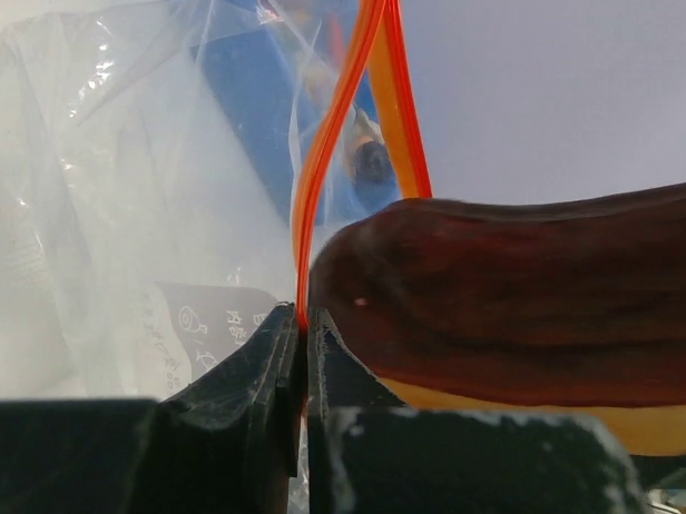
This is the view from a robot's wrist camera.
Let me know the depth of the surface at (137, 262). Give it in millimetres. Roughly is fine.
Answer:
440
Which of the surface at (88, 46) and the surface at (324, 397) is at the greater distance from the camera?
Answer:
surface at (88, 46)
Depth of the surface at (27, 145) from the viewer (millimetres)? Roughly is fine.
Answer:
387
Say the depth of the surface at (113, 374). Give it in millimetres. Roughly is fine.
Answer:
397
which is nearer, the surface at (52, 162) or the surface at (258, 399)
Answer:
surface at (258, 399)
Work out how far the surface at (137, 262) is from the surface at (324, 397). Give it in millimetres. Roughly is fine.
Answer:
407
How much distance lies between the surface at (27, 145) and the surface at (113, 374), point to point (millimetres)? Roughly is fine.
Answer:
204
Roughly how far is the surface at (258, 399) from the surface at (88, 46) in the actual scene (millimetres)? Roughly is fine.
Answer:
498
